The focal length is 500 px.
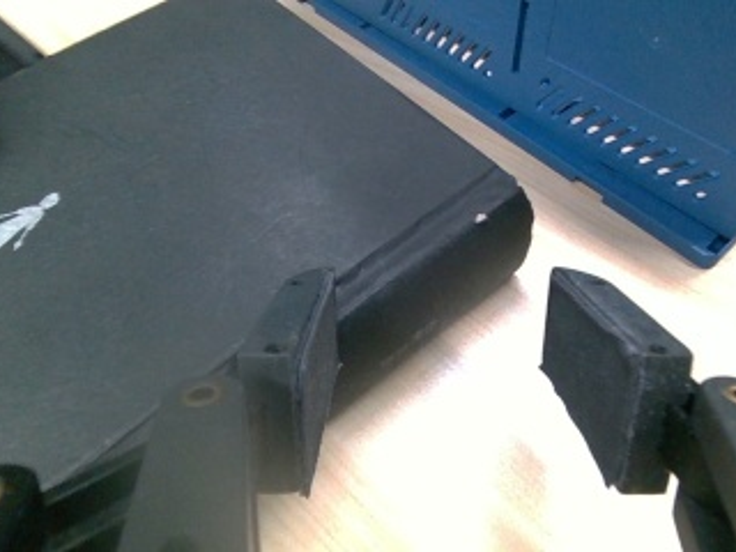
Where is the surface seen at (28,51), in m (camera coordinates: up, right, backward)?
(0.077, -0.116, -0.177)

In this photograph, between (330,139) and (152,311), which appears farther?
(330,139)

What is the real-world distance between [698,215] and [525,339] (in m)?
0.06

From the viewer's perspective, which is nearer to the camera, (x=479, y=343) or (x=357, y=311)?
(x=357, y=311)

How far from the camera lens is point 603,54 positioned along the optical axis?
13.5cm

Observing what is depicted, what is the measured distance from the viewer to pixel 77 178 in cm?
13.2

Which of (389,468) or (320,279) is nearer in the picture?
(320,279)

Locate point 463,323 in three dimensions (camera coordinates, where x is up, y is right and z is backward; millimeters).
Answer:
(-14, 28, -145)

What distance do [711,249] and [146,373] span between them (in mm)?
153

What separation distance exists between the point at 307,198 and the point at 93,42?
0.377ft

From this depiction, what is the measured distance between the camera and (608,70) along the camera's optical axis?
137mm

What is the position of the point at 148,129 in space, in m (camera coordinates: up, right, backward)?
(0.041, -0.062, -0.145)

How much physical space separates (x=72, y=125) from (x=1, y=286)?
2.48 inches

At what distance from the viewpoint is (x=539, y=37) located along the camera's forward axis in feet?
0.49

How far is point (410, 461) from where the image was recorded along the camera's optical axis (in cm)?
12.7

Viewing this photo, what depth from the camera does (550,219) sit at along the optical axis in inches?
6.29

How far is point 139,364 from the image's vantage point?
0.10 m

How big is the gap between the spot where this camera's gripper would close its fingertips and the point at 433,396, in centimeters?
3.5

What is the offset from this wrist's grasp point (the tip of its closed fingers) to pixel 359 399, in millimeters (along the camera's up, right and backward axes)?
(-27, -18, -26)

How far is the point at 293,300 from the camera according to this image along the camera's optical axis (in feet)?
0.27

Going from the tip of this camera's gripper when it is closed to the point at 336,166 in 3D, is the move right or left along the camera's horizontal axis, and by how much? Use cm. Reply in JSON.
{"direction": "left", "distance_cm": 2.3}

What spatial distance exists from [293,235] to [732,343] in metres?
0.12

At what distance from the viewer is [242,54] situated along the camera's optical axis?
169mm

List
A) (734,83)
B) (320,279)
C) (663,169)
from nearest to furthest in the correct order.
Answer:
1. (320,279)
2. (734,83)
3. (663,169)

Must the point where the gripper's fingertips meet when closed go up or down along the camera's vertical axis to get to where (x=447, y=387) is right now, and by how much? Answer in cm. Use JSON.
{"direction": "down", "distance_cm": 2.4}

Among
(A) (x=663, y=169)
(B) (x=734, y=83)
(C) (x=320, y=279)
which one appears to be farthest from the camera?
(A) (x=663, y=169)

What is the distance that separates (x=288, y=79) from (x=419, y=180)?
0.219 feet
